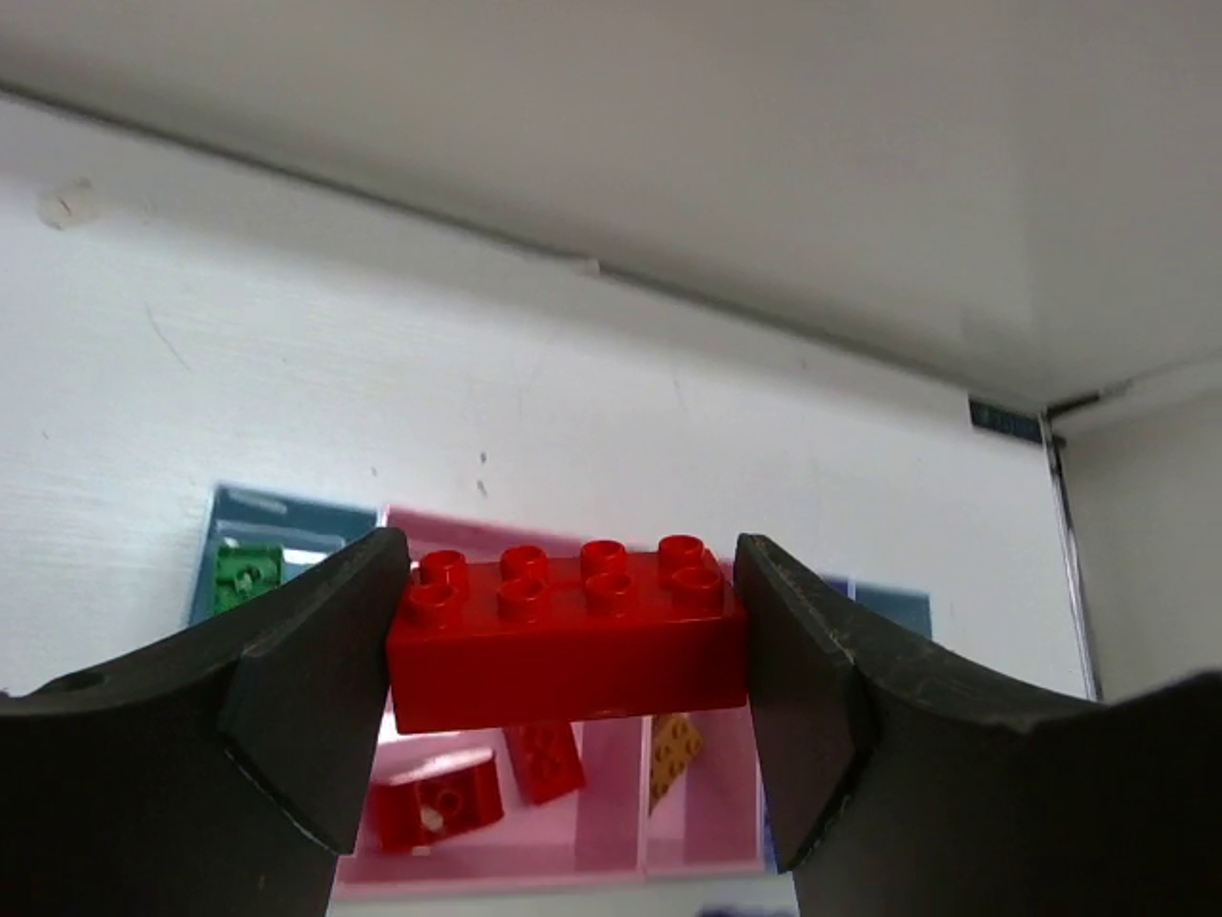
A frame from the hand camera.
Question: A cursor meant for the red lego brick @ [608, 631] was placed on the green brick @ [249, 568] by mistake. Which direction, as seen in this photo, corrects it: left or right?
Options: right | left
Answer: right

Question: From the camera's view, a person staring at the green brick @ [249, 568] hears 'look at the red lego brick @ [608, 631]'. Which way do they turn, left or right?
Options: left | right
Answer: right

